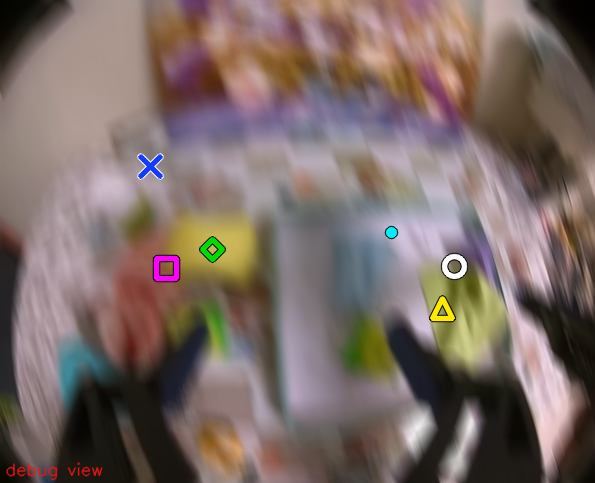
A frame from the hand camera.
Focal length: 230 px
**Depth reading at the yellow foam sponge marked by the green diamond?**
22.6 cm

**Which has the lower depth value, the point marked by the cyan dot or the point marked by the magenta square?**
The point marked by the magenta square

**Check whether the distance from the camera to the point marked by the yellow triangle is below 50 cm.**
Yes

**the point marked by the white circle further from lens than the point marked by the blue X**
No

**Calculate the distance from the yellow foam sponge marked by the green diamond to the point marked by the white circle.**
30.4 cm

